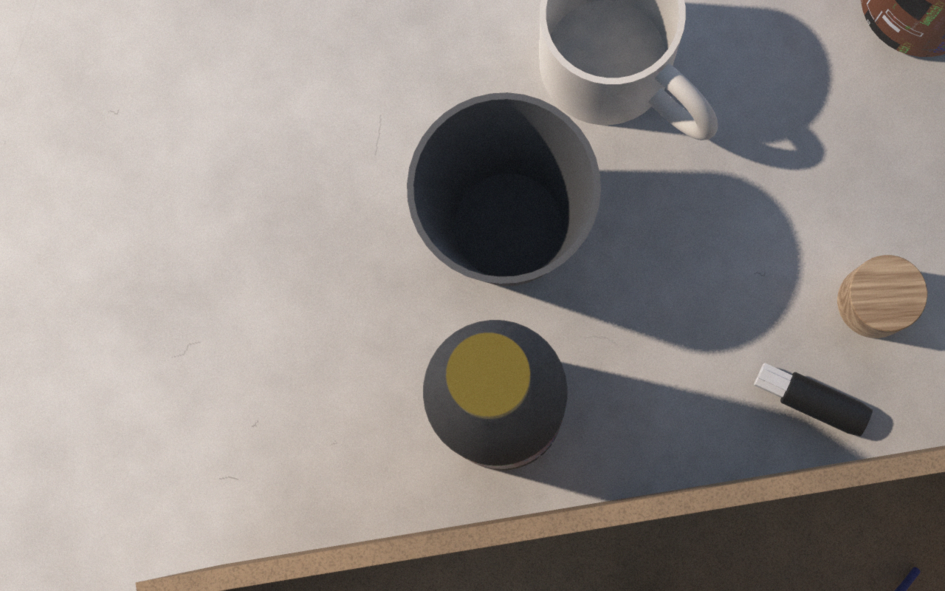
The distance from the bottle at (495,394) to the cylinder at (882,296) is 27 cm.
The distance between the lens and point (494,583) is 79 cm.
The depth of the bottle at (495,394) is 57 cm.
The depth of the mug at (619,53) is 82 cm.
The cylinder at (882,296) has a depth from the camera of 77 cm.
